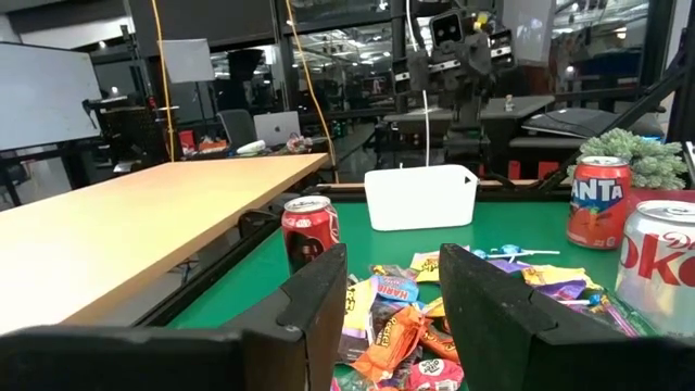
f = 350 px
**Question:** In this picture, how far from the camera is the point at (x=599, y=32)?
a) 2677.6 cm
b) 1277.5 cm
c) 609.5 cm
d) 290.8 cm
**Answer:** d

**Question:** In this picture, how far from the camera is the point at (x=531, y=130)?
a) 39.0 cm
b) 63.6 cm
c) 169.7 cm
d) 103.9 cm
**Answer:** d

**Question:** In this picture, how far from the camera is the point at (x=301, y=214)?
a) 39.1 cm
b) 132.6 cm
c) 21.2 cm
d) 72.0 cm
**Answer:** a

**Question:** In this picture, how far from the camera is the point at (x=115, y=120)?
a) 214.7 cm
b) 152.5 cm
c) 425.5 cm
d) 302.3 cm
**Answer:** a

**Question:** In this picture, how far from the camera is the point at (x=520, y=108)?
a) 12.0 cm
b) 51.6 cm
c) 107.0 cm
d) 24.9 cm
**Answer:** c

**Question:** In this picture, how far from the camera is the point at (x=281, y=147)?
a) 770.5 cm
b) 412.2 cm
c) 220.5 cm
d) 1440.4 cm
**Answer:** c

